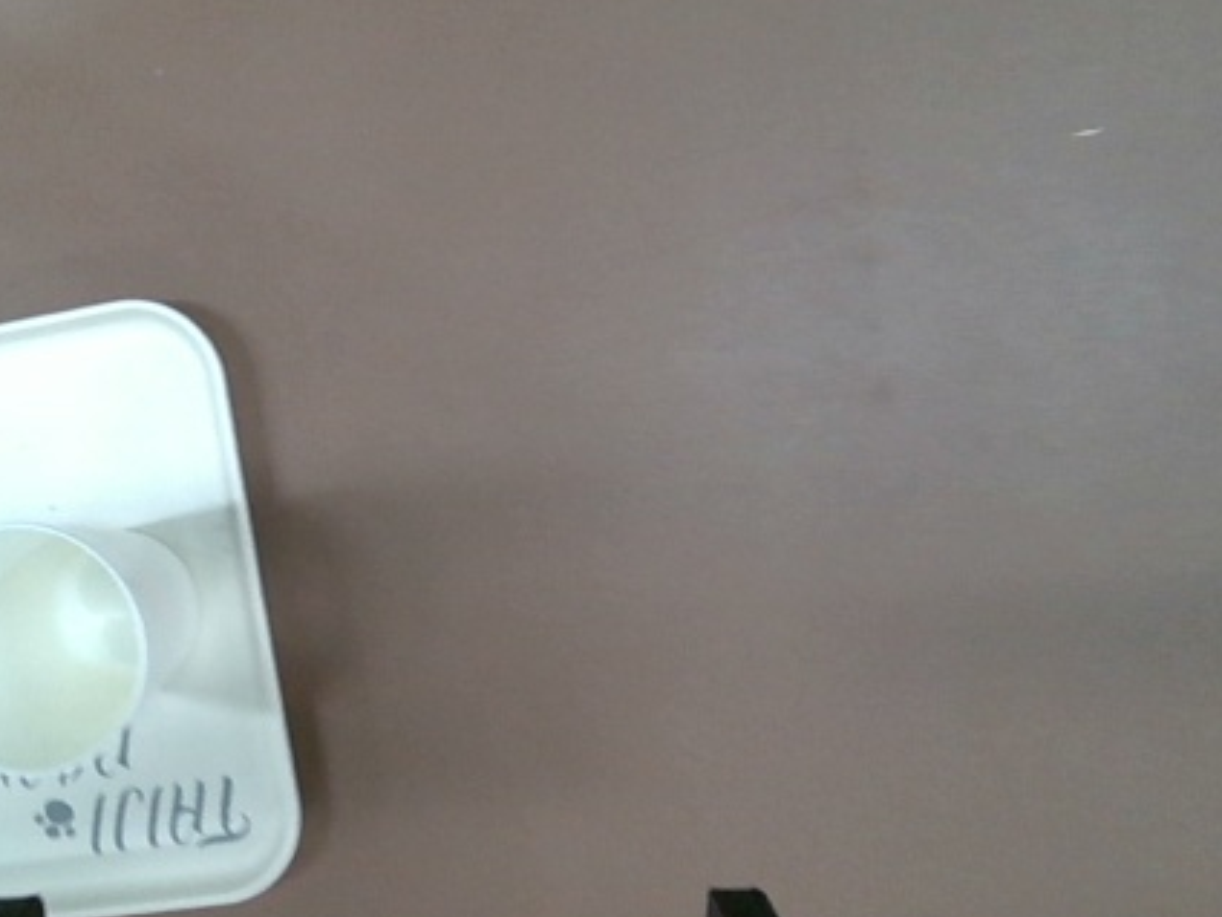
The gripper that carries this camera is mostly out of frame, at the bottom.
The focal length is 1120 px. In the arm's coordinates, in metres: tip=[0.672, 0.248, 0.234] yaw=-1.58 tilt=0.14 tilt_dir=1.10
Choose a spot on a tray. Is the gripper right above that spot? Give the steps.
Tray: pixel (15, 431)
Going straight down, the gripper lands at: (500, 635)
Error right in the image ≈ -0.179 m
Error up in the image ≈ 0.075 m
Image right, in the arm's axes = (cos(yaw), sin(yaw)) = (cos(-1.58), sin(-1.58)) = (-0.009, -1.000)
Image up, in the arm's axes = (-sin(yaw), cos(yaw)) = (1.000, -0.009)
Move = error right · image right + error up · image up = -0.179 · (-0.009, -1.000) + 0.075 · (1.000, -0.009) = (0.077, 0.178) m
Goal = tip + move = (0.672, 0.248) + (0.077, 0.178) = (0.749, 0.426) m
Length of the move = √(0.077² + 0.178²) = 0.194 m
Lined up (within 0.02 m)? 0.194 ≥ 0.02, so no
